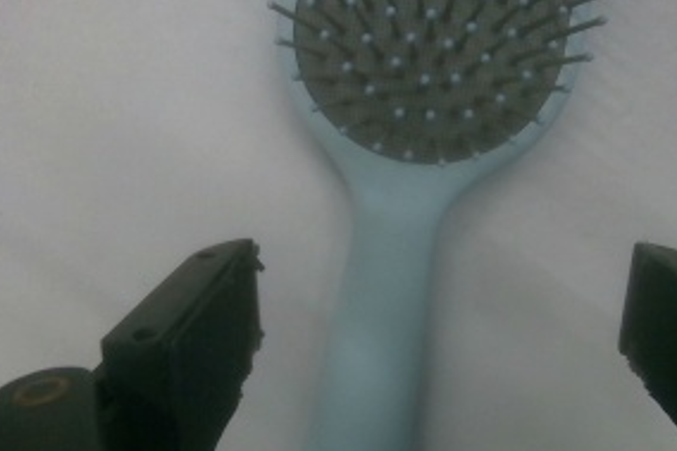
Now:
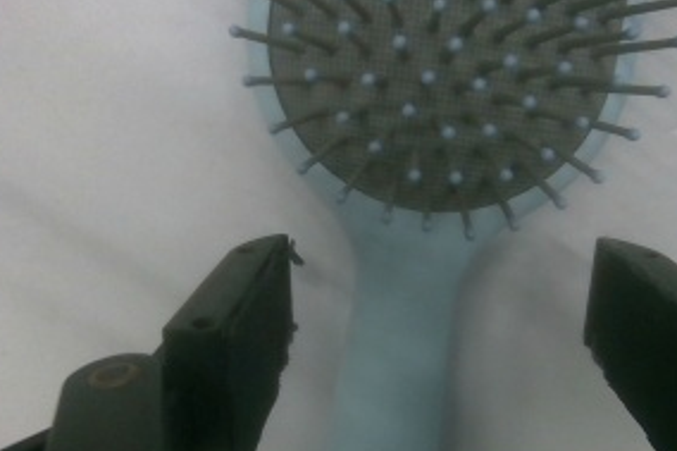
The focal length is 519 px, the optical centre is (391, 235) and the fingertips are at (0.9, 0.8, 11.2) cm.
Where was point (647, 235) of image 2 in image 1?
[607, 205]
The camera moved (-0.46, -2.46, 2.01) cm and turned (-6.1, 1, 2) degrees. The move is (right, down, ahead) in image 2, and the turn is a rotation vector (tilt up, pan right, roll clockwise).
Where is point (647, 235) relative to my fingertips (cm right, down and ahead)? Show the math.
Match in image 1: (607, 205)
Lens distortion: small
Corrected for the turn = (607, 205) rotated by (6.1, -1, -2) degrees = (597, 142)
Parallax in y = 142 - 235 = -93 px
Pixels from centre = 142 - 235 = -93 px
Depth = (focal length · move down - pixels from centre · move ahead) / parallax = (519 · (-2.46) - (-93) · 2.01) / (-93) = (-1276.74 - (-186.93)) / (-93) = -1089.81 / (-93) = 11.7 cm
Right of the camera = (x - centre x) · depth / focal length = (647 - 391) · 11.7 / 519 = 5.8 cm
Down from the camera = (y - centre y) · depth / focal length = (235 - 235) · 11.7 / 519 = 0.0 cm
From the fingertips = (right, down, depth) - fingertips = (5.8, 0.0, 11.7) - (0.9, 0.8, 11.2) = (4.9, -0.8, 0.5) cm
Is that point where the fingertips would close? maybe
